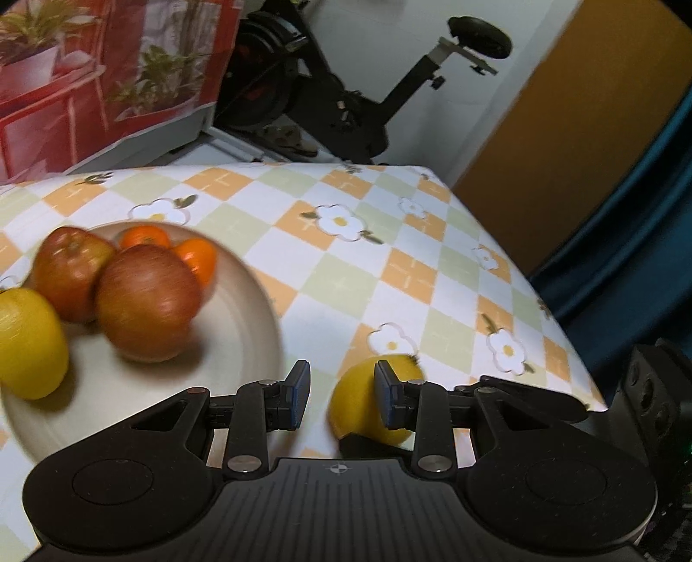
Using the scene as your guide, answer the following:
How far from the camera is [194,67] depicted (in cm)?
77.0

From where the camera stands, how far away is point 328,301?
0.873 feet

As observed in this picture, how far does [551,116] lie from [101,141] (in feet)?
3.72

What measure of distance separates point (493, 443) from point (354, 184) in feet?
1.23

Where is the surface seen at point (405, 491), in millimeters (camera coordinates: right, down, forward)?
(13, 38, 52)

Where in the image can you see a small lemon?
(31, 342)

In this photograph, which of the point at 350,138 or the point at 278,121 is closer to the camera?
the point at 350,138

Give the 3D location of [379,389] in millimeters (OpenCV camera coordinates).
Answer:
(17, 42, 136)

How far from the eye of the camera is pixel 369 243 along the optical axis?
1.085 ft

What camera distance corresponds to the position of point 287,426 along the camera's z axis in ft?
0.34

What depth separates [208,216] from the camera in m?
0.28

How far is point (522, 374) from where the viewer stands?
0.29 metres

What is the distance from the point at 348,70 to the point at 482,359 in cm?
128.4

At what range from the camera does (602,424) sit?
0.14 m

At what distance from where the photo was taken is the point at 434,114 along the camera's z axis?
113.3 cm

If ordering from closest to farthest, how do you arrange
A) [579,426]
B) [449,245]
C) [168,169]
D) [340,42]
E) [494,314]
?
[579,426] → [168,169] → [494,314] → [449,245] → [340,42]

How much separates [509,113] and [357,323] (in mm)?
652

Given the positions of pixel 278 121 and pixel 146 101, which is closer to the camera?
pixel 146 101
